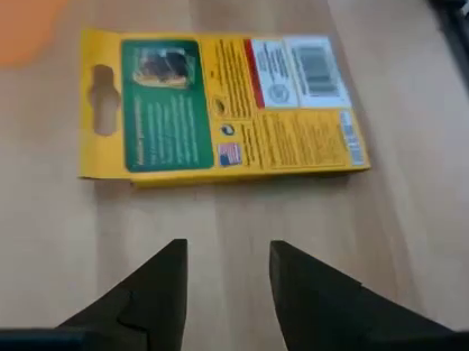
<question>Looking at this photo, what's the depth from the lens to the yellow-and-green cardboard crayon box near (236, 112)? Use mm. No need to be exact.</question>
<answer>148 mm</answer>
